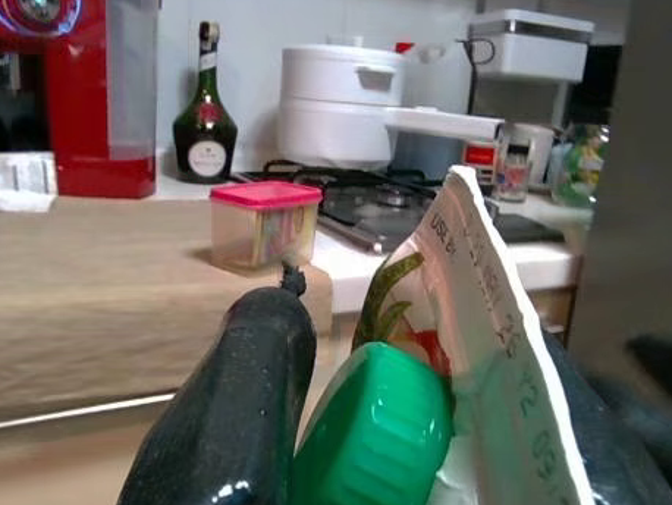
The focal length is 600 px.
> Depth order question: does the point at (38,179) come after the point at (282,317) going away from the camera? Write 1 for yes and 0 for no.
1
> Give a pixel on the green cap, and its distance along the optical axis in inches.
(369,455), 3.1 inches
> How far off is the point at (144,329) from the point at (462,307)? Answer in a sentence.
The point at (462,307) and the point at (144,329) sit about 15.3 inches from each other.
